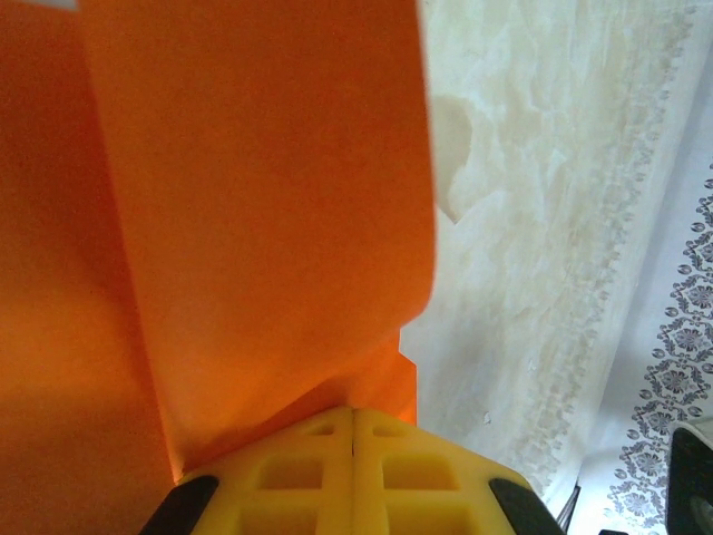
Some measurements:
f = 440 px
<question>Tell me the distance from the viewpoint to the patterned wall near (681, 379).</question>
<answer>Approx. 0.578 metres.</answer>
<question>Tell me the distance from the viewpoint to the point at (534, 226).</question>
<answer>Approx. 0.169 metres.</answer>
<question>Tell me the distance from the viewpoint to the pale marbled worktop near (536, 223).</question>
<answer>Approx. 0.171 metres.</answer>
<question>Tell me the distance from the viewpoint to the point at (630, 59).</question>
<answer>Approx. 0.226 metres.</answer>
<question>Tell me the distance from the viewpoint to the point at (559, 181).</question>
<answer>Approx. 0.181 metres.</answer>
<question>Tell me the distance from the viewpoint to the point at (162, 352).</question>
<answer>Approx. 0.060 metres.</answer>
